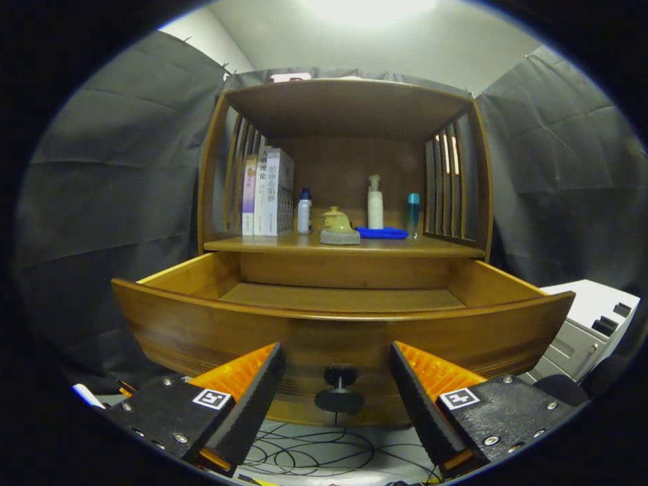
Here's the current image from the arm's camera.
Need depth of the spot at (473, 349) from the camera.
Close to 13.8 cm.
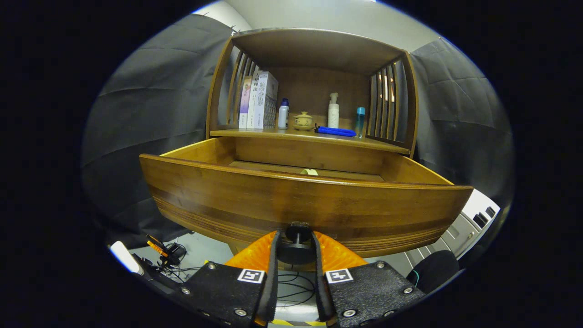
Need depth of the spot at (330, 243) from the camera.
Close to 11.4 cm.
